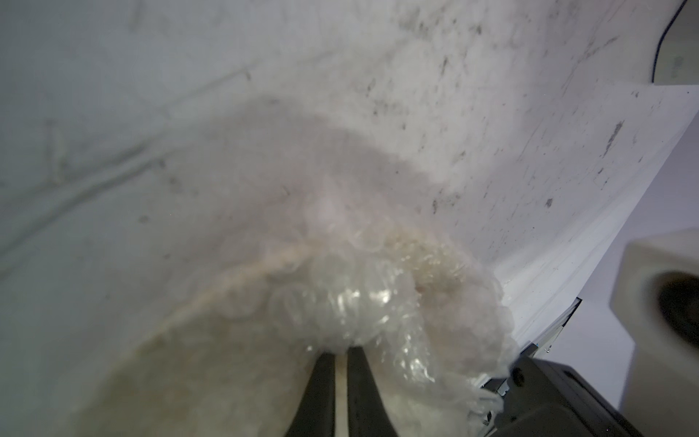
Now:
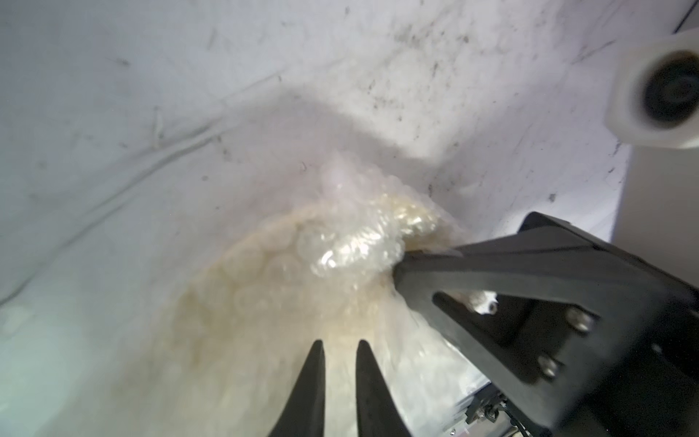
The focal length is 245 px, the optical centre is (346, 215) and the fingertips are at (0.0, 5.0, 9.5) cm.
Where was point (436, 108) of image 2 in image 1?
[444, 113]
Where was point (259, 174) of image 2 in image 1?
[225, 206]
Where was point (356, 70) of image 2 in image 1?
[351, 66]
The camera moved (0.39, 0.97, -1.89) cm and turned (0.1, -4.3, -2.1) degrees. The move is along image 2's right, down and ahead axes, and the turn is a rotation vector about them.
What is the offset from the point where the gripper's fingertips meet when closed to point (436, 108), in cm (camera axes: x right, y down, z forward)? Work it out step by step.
Match in image 1: (444, 113)
Lens distortion: small
Corrected for the turn = (444, 113) rotated by (-0.1, 4.3, 2.1) degrees = (470, 114)
Shift in x = 470 - 436 = 34 px
Pixels from centre = 470 - 346 = 124 px
Depth = (focal length × move right - pixels from centre × move ahead) / shift = (245 × 0.39 - 124 × (-1.89)) / 34 = (95.55 - (-234.36)) / 34 = 329.91 / 34 = 9.7 cm
Right of the camera ≈ 3.6 cm
Down from the camera ≈ -4.0 cm
Offset = (right, down, depth) - fingertips = (3.6, -4.0, 9.7) - (0.0, 5.0, 9.5) = (3.6, -9.0, 0.2) cm
Would the fingertips close on that exact spot? no
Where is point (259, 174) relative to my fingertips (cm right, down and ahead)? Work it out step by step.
Match in image 1: (225, 206)
Lens distortion: small, but non-square pixels can throw off triangulation
Estimated depth ≈ 7.9 cm
Right of the camera = (x - centre x) × depth / focal length = (259 - 346) × 7.9 / 245 = -2.8 cm
Down from the camera = (y - centre y) × depth / focal length = (174 - 215) × 7.9 / 245 = -1.3 cm
Offset = (right, down, depth) - fingertips = (-2.8, -1.3, 7.9) - (0.0, 5.0, 9.5) = (-2.8, -6.3, -1.6) cm
Would the fingertips close on that exact spot? no
